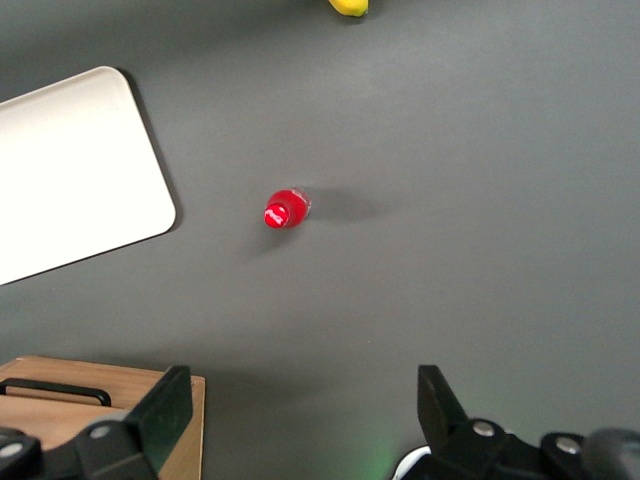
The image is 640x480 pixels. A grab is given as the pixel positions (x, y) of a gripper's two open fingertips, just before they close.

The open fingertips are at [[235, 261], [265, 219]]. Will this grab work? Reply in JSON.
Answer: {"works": false, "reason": "finger_hits_object"}

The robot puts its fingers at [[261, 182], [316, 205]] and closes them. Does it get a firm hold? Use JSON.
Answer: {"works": false, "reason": "slips"}

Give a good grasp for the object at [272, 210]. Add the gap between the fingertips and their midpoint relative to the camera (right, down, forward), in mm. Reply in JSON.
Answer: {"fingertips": [[272, 189], [295, 234]], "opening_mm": 62, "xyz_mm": [-50, -35, 482]}

